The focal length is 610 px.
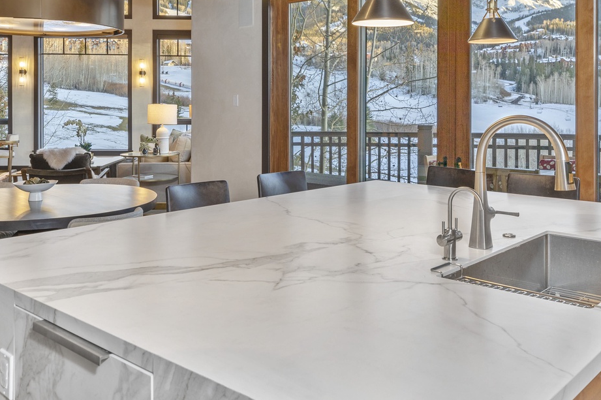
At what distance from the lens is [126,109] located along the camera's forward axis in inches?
459

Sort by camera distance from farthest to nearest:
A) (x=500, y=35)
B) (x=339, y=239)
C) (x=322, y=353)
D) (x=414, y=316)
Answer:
(x=500, y=35), (x=339, y=239), (x=414, y=316), (x=322, y=353)

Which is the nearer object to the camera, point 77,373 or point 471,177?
point 77,373

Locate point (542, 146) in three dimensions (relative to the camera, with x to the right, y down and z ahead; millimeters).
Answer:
(1554, -349, 3876)

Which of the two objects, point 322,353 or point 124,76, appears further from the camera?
point 124,76

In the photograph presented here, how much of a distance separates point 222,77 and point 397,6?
3510 millimetres

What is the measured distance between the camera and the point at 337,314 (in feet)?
3.84

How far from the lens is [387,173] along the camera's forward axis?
464 cm

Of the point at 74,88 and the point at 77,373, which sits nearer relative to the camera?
the point at 77,373

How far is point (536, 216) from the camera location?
2199mm

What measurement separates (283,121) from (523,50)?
2.13 meters

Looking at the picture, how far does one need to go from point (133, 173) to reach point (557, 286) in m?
6.74

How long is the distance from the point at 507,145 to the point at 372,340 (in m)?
3.26

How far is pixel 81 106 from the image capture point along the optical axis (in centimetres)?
1176

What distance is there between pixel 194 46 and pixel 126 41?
6333 millimetres

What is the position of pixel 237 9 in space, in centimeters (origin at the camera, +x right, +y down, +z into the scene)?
(-58, -176, 545)

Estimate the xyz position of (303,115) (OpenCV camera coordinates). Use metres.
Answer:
(0.02, -0.72, 5.12)

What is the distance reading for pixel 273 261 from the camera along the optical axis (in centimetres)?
156

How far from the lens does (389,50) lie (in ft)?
14.8

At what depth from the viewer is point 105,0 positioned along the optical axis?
4287mm

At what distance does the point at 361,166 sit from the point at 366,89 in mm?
600

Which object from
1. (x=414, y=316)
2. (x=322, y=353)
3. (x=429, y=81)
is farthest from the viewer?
(x=429, y=81)

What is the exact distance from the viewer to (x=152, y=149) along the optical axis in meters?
8.92
